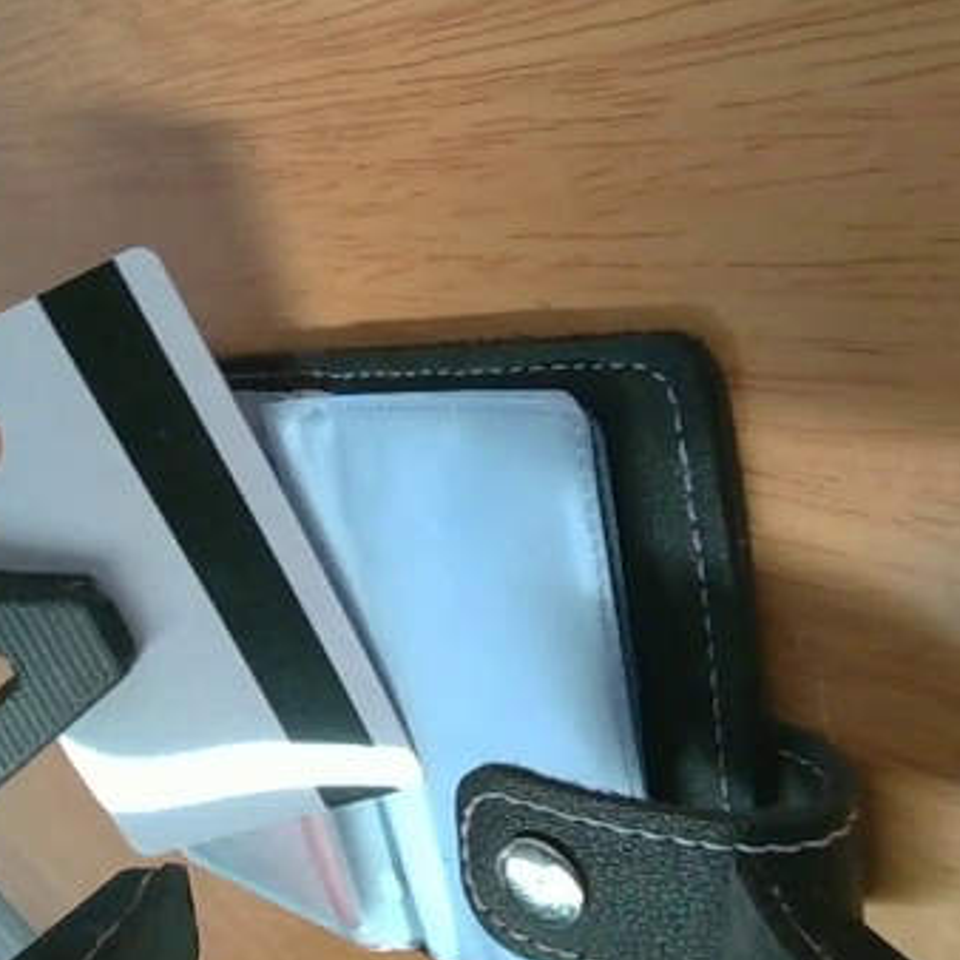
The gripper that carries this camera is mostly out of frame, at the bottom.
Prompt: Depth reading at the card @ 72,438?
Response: 0.152 m

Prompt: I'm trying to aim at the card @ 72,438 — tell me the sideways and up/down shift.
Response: Left by 0.053 m; up by 0.017 m

